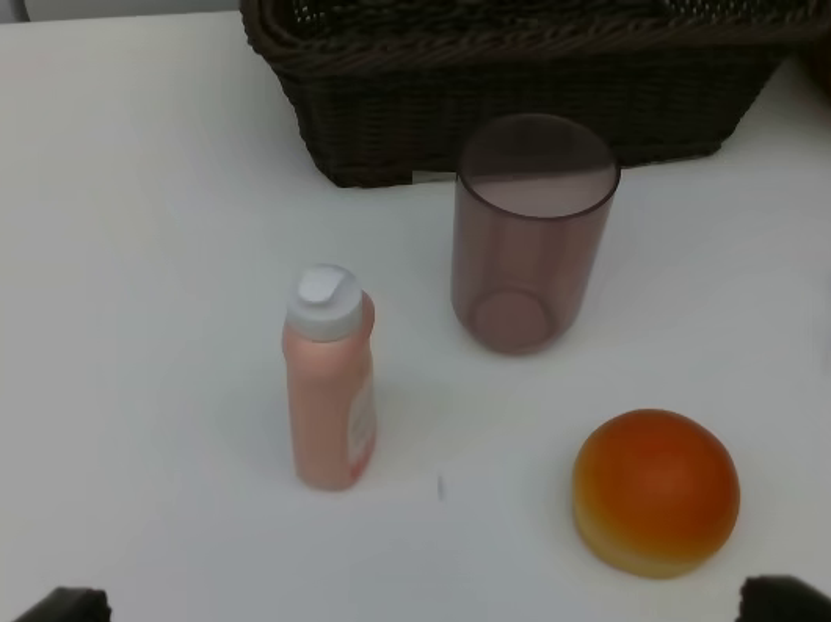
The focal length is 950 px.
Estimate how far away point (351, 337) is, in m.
0.342
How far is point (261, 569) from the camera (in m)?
0.395
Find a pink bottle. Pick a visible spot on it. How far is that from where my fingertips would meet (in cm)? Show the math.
Where the fingertips would meet: at (421, 614), depth ≈ 12.4 cm
Pink bottle: at (328, 384), depth ≈ 35.2 cm
Forward = object depth − fingertip depth = 35.2 − 12.4 = 22.8 cm
Right of the fingertips ≈ -2.8 cm
Down from the fingertips ≈ -2.9 cm
Straight-line distance = √(forward² + right² + down²) = √(22.8² + (-2.8)² + (-2.9)²) = 23.2 cm
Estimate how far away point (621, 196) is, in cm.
53.4
